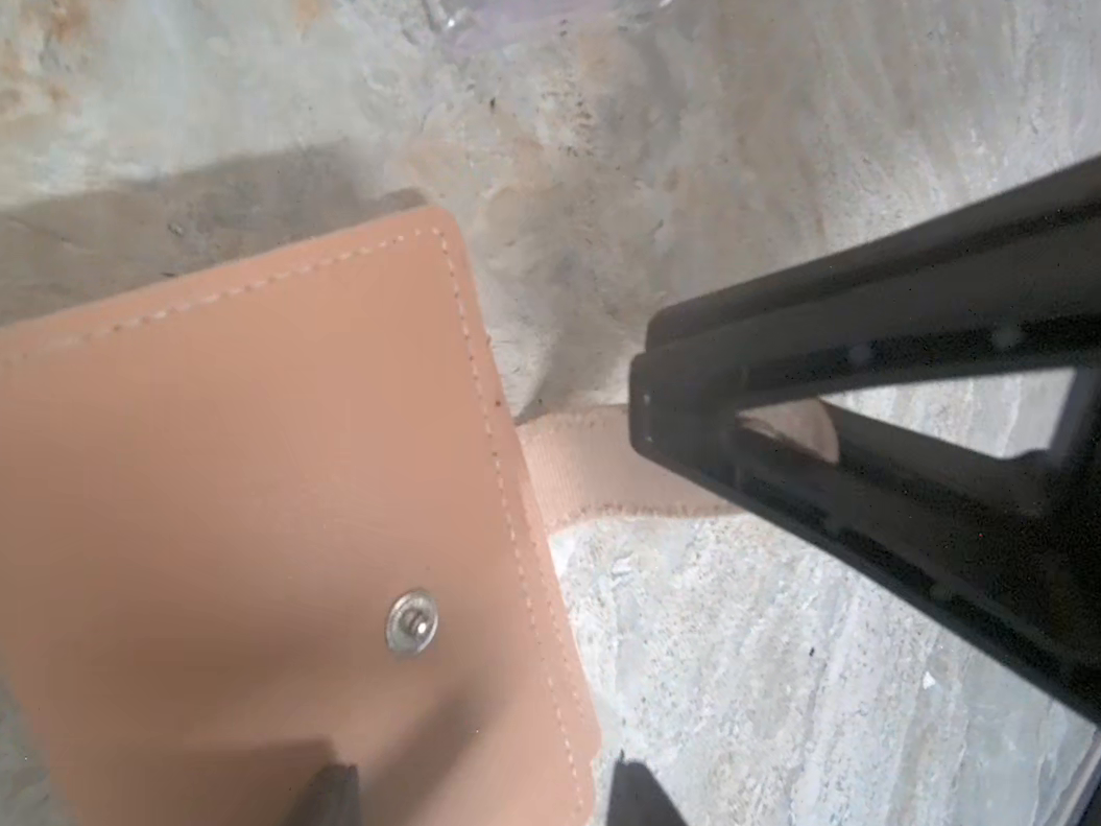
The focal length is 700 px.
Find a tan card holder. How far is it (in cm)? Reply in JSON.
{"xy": [208, 458], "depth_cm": 8.9}
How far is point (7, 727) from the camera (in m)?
0.091
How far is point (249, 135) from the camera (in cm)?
10.5
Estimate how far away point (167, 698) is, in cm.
8.8
